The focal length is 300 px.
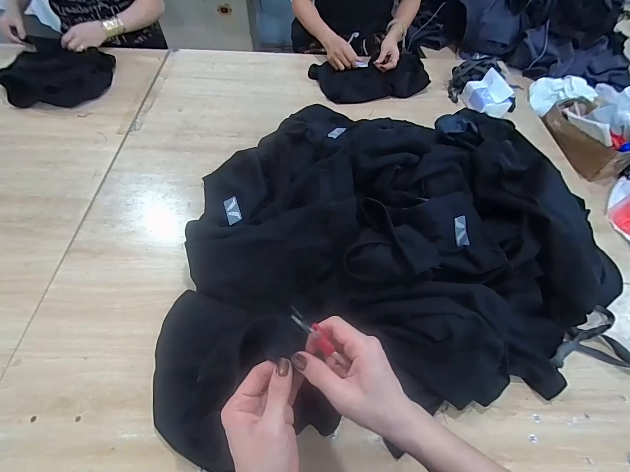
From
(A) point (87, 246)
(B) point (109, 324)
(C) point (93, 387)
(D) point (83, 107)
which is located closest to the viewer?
(C) point (93, 387)

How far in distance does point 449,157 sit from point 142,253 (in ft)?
2.048

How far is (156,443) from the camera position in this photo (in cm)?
43.9

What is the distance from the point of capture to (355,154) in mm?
528

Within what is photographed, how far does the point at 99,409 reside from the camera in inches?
18.31

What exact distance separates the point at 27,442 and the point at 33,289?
0.853ft

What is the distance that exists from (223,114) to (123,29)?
515 millimetres

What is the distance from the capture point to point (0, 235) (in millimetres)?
611

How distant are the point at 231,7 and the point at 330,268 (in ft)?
5.944

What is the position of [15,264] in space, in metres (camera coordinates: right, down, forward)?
(-0.583, 0.056, 0.582)

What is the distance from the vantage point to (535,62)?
102.2 centimetres

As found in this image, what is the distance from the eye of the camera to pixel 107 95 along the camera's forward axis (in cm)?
88.2

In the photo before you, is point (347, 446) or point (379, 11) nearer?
point (347, 446)

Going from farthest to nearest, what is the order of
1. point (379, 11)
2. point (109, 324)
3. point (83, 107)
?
point (379, 11)
point (83, 107)
point (109, 324)

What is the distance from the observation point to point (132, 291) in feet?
1.864

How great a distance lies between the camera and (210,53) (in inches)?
40.68

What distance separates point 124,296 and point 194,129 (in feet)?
1.584

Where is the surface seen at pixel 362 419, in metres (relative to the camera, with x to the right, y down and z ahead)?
(0.041, 0.159, 0.258)

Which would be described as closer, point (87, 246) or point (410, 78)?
point (87, 246)

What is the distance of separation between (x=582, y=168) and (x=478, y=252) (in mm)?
588

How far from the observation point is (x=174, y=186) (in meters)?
0.715

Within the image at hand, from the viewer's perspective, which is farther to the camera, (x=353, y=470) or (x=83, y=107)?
(x=83, y=107)

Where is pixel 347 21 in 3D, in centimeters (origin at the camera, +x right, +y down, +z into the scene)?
(12.5, -83.2, 115.8)
